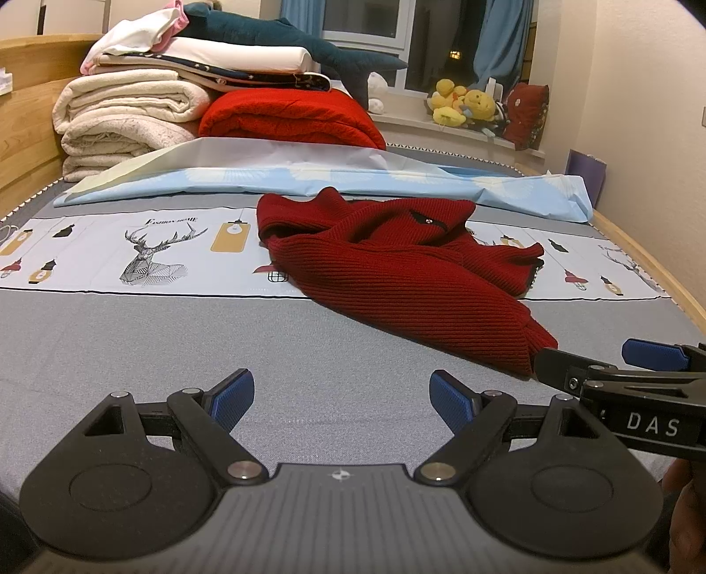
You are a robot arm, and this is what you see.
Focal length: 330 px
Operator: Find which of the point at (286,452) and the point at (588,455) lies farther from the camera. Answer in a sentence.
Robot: Between the point at (286,452) and the point at (588,455), the more distant from the lens is the point at (286,452).
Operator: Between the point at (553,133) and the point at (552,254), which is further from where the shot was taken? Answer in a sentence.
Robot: Of the point at (552,254) and the point at (553,133), the camera is farther from the point at (553,133).
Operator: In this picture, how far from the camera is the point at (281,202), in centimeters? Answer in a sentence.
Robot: The range from the camera to the point at (281,202) is 64.4 centimeters.
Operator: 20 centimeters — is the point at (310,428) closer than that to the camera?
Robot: no
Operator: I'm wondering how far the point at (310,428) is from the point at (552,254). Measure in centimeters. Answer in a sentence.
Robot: distance from the point at (552,254) to the point at (310,428) is roughly 69.5 centimeters
